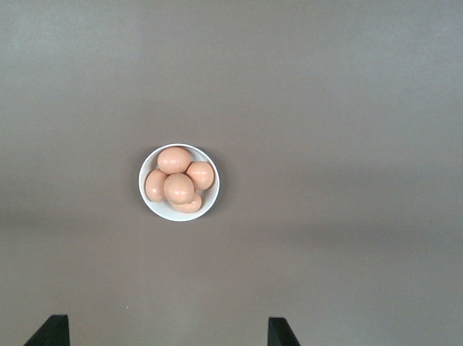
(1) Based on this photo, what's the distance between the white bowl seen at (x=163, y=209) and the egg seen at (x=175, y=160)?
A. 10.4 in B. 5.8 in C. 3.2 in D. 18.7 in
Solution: C. 3.2 in
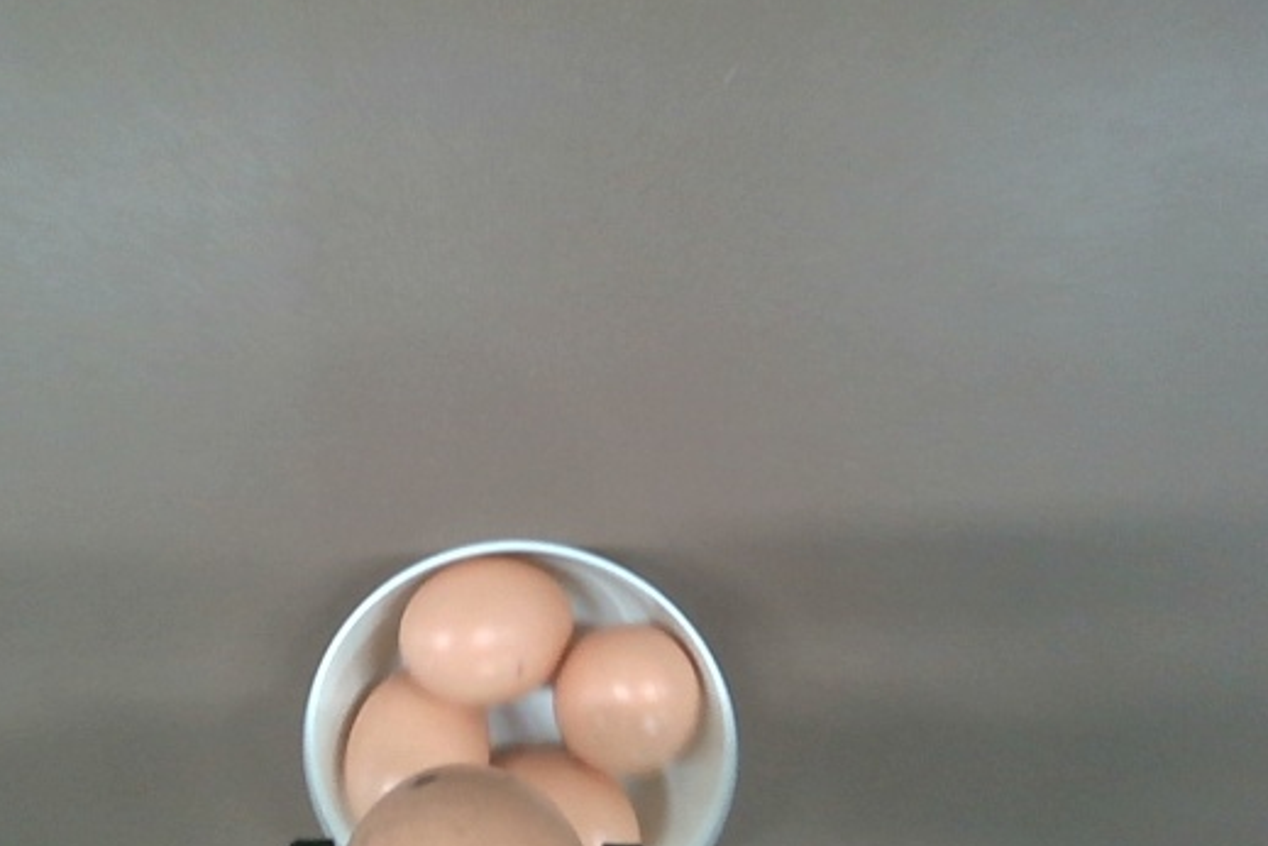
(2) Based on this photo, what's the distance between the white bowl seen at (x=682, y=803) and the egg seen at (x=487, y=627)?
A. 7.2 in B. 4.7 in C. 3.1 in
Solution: C. 3.1 in
